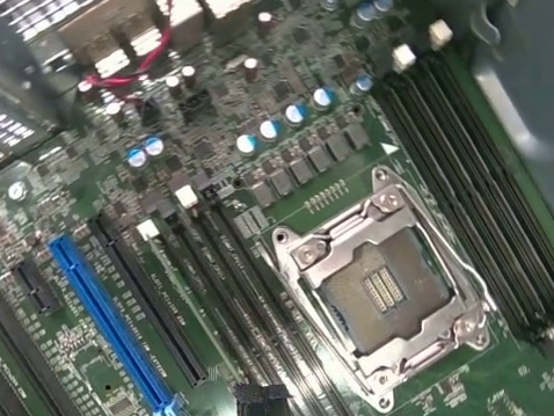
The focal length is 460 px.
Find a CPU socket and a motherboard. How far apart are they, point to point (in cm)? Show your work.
CPU socket: at (392, 298), depth ≈ 21.7 cm
Motherboard: at (303, 206), depth ≈ 21.6 cm
Gap across the image ≈ 6.1 cm
Depth gap = 21.7 - 21.6 = 0.1 cm
Total distance = √(gap across the image² + depth gap²) = √(6.1² + 0.1²) = 6.1 cm
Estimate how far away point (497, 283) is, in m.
0.217
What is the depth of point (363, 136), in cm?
20.9
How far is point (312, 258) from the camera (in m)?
0.210
